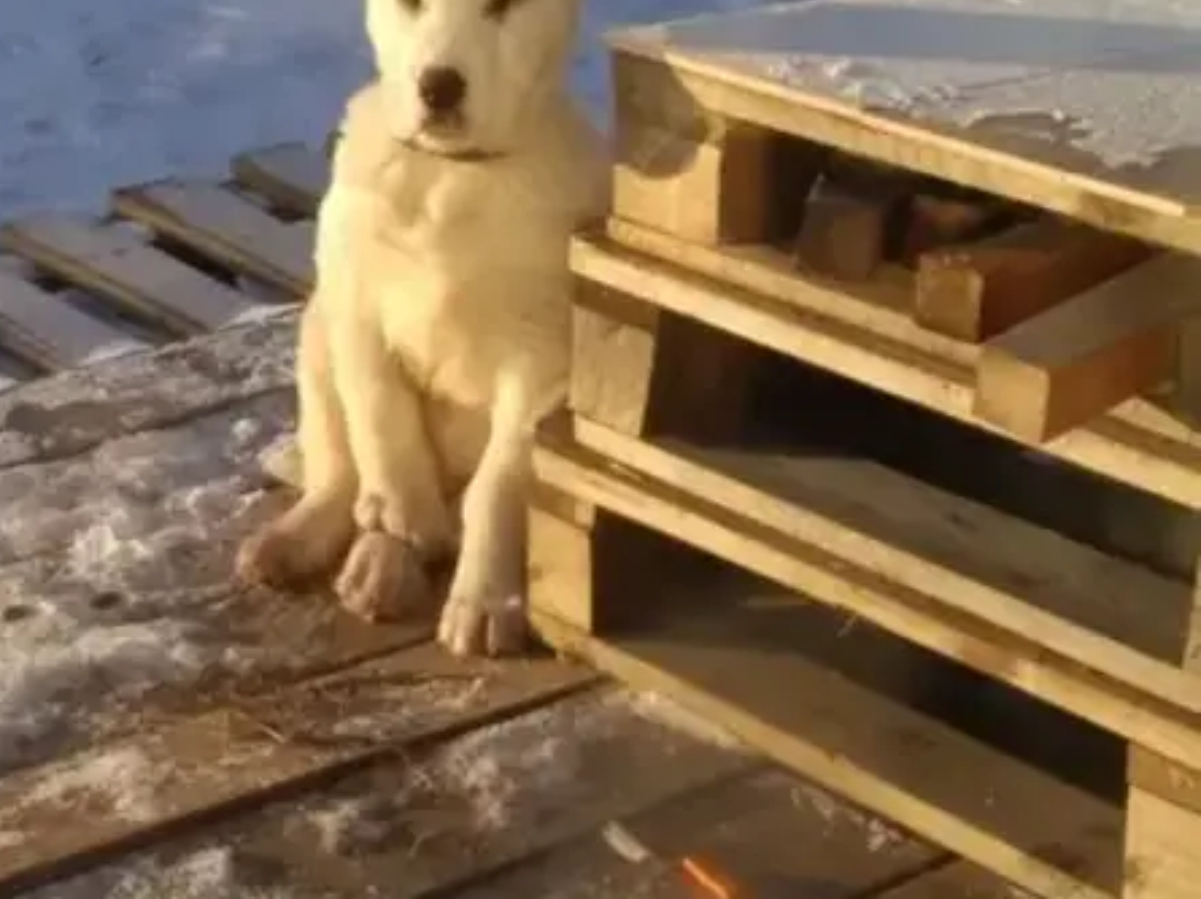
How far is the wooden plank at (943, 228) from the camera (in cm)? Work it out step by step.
Edge pixels: (896, 256), (1003, 211)
Actual size ≈ 10.1 cm
Size in pixels = sqrt((1003 - 896)^2 + (256 - 211)^2) = 116 px
Focal length ≈ 2620 px
Distance = focal length * actual size / size in pixels = 2620 * 10.1 / 116 = 228.1 cm
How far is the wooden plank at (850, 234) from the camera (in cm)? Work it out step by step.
Edge pixels: (856, 187), (833, 277)
Actual size ≈ 8.1 cm
Size in pixels = sqrt((856 - 833)^2 + (277 - 187)^2) = 93 px
Distance = focal length * actual size / size in pixels = 2620 * 8.1 / 93 = 228.2 cm
